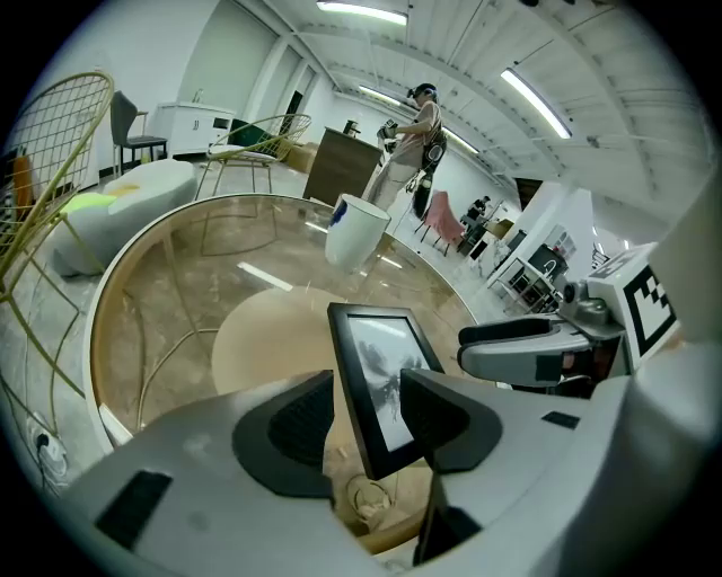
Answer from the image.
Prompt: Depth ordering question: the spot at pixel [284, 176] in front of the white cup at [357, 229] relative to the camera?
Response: No.

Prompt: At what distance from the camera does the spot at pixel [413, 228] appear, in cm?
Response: Around 316.0 cm.

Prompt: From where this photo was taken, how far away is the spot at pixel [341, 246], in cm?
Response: About 21.8 cm from the camera.

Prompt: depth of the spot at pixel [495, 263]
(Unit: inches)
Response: Estimated at 112.3 in.

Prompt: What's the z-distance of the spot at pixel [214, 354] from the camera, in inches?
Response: The depth is 10.6 in.

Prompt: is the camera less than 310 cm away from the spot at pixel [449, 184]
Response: No.

